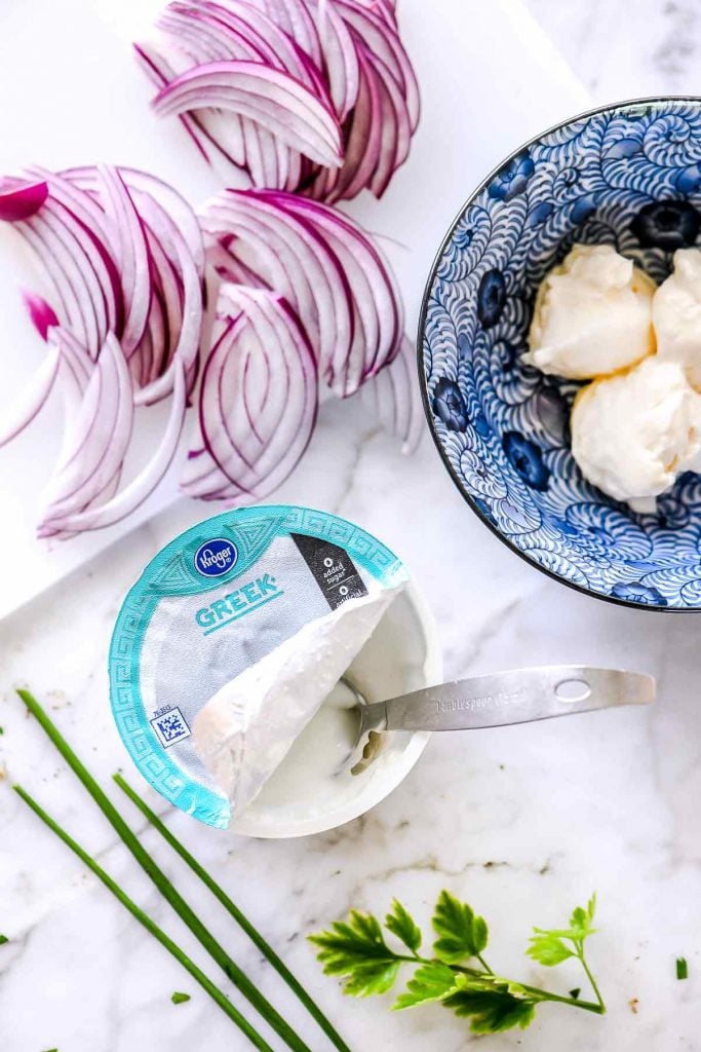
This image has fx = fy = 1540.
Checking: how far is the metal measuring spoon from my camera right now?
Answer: Somewhere near 0.398 metres.
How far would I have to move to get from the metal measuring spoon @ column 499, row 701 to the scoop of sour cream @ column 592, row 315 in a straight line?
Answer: About 0.123 metres.
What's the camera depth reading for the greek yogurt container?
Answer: Depth: 0.430 metres.
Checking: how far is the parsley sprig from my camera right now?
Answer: The depth is 0.458 metres.
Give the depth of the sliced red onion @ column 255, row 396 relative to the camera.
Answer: 0.463 metres or so.
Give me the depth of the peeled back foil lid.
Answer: I'd estimate 0.442 metres.
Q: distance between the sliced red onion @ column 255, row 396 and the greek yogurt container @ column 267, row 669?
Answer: I'd say 0.086 metres.
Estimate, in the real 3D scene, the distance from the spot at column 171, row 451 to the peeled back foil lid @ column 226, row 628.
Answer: Just about 0.060 metres.
